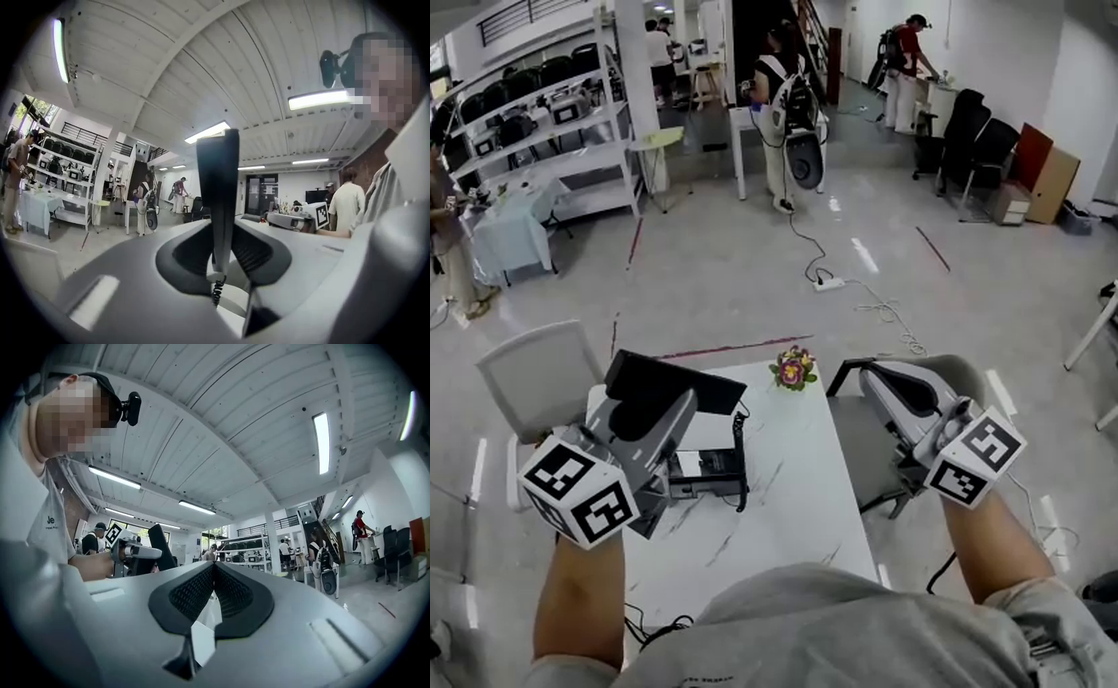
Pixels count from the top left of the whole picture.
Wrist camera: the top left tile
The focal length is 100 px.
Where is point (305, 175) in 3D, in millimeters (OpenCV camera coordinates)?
(4377, 221, 4087)

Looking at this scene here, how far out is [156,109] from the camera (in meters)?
1.83

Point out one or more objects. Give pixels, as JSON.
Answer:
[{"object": "handset", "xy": [218, 195]}]

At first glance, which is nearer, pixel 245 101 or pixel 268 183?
pixel 245 101

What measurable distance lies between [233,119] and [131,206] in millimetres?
3089

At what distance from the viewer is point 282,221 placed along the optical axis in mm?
209

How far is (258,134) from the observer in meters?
2.12

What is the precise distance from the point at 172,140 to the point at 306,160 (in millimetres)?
4570

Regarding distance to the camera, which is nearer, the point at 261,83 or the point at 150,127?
the point at 261,83

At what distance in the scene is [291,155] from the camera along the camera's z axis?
3.19 metres

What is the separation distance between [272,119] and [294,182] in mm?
4088

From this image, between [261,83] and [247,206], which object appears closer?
[261,83]

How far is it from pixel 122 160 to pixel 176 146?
5811 millimetres

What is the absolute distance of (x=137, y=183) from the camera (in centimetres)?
596.6

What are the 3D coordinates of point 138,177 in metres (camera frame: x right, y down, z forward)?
(-5.630, 0.463, 6.161)

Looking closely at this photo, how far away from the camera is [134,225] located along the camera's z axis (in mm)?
2304

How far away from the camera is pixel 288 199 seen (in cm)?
439.4

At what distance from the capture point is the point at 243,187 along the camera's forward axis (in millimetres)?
5610
